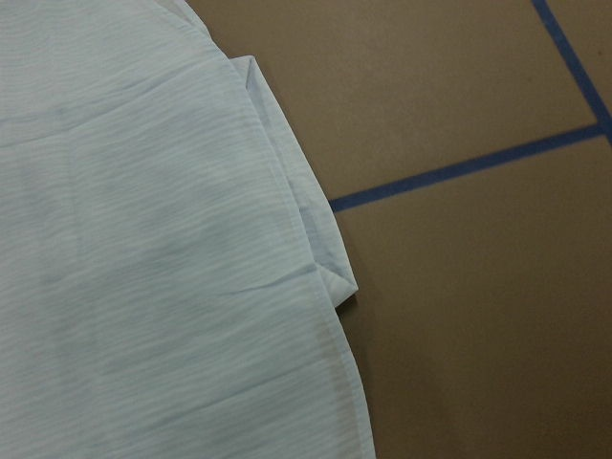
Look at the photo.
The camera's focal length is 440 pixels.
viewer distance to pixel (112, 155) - 0.33 m.
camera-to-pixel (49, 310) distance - 0.30 m.
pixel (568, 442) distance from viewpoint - 0.24 m.
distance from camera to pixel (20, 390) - 0.29 m.
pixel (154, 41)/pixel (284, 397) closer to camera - Pixel (284, 397).
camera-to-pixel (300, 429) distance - 0.26 m.
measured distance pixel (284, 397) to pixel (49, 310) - 0.17 m.
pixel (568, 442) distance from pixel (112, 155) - 0.35 m.
